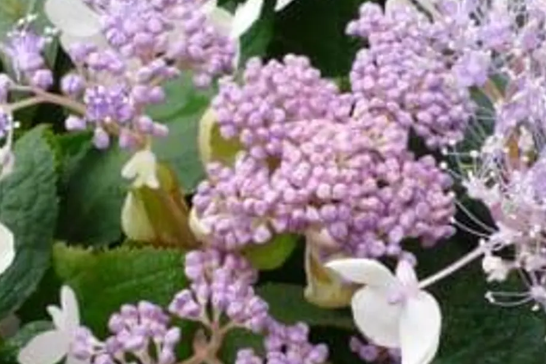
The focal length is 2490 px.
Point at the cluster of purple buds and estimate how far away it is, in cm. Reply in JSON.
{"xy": [317, 169], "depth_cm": 40.7}
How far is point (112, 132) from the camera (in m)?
0.443
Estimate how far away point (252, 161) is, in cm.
41.7
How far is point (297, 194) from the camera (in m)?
0.405
